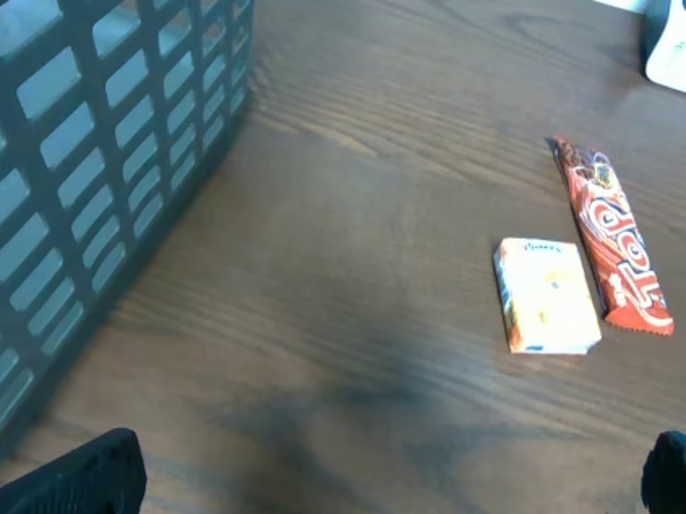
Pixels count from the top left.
depth reading for the small box seen at (x=544, y=291)	33.5 cm
the small box seen at (x=544, y=291) horizontal offset from tool tip	right by 9.7 cm
